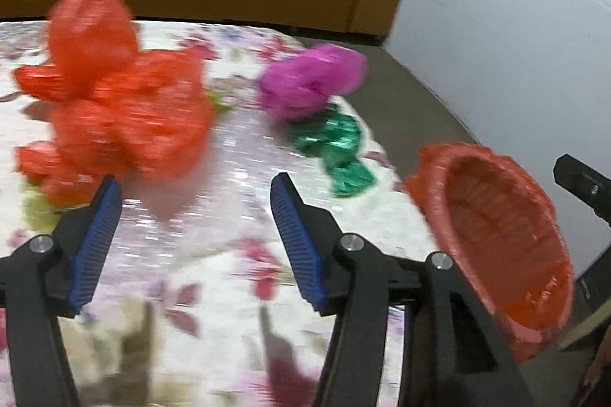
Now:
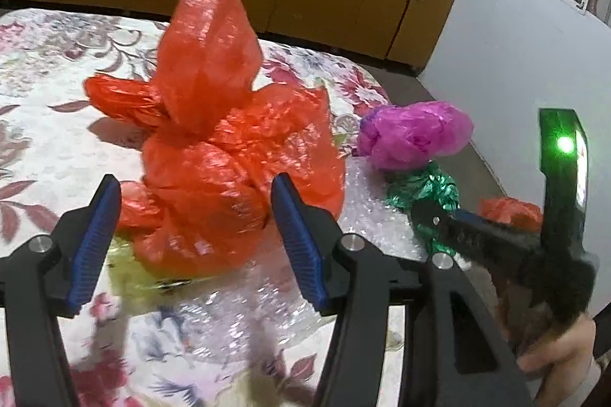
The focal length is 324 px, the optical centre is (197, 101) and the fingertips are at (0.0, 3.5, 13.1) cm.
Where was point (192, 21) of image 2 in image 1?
[68, 10]
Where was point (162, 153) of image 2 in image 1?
[62, 116]
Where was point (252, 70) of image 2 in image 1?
[123, 42]
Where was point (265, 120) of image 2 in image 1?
[132, 78]
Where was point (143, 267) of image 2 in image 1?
[46, 202]
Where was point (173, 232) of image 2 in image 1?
[65, 172]
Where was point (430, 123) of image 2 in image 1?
[317, 67]
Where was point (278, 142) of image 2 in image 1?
[149, 96]
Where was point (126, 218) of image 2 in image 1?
[36, 168]
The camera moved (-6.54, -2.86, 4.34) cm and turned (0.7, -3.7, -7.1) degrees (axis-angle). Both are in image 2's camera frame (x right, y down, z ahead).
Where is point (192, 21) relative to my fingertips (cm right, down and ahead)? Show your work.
Same point in image 1: (68, 10)
Lens distortion: too large to triangulate
Estimated depth: about 15.9 cm
Right of the camera = (x - centre x) * depth / focal length = (192 - 197) * 15.9 / 324 = -0.2 cm
Down from the camera = (y - centre y) * depth / focal length = (21 - 101) * 15.9 / 324 = -3.9 cm
Offset = (right, down, depth) - fingertips = (-0.2, -3.9, 15.9) - (0.0, 3.5, 13.1) = (-0.2, -7.4, 2.8) cm
Would the fingertips close on that exact spot? no
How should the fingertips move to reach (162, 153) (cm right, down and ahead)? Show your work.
Same point in image 1: (62, 116)
Lens distortion: too large to triangulate
Estimated depth: about 18.1 cm
Right of the camera = (x - centre x) * depth / focal length = (162 - 197) * 18.1 / 324 = -2.0 cm
Down from the camera = (y - centre y) * depth / focal length = (153 - 101) * 18.1 / 324 = 2.9 cm
Offset = (right, down, depth) - fingertips = (-2.0, 2.9, 18.1) - (0.0, 3.5, 13.1) = (-2.0, -0.6, 5.0) cm
Would the fingertips close on that exact spot? no
